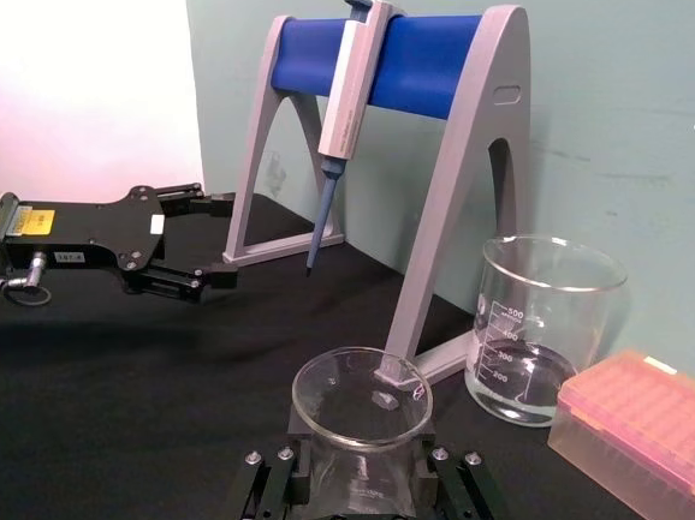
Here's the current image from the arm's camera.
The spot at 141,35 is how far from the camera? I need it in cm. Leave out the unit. 90.8
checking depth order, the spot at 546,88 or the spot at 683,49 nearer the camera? spot at 683,49
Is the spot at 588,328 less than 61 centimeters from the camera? Yes.
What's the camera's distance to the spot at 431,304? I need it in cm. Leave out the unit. 50.3
